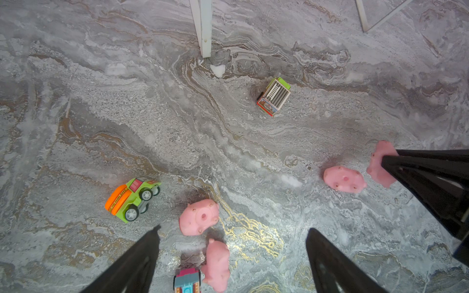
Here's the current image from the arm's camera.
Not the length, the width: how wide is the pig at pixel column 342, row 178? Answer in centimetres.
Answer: 3.0 cm
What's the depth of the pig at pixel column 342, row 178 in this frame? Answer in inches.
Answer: 8.7 in
